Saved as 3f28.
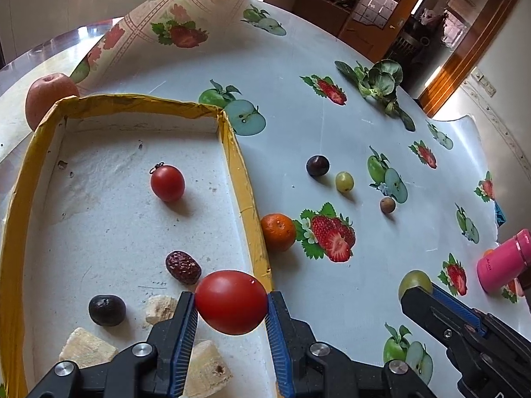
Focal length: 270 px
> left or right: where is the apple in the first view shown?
left
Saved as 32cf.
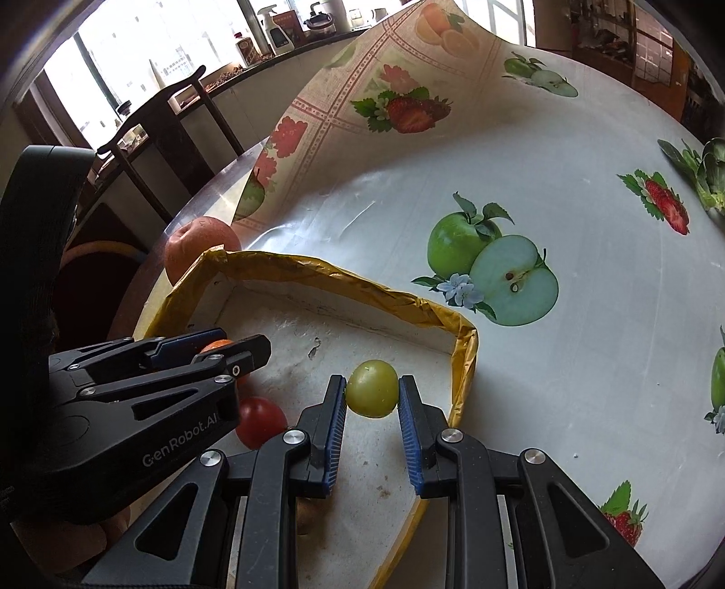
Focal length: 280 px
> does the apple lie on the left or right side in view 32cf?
right
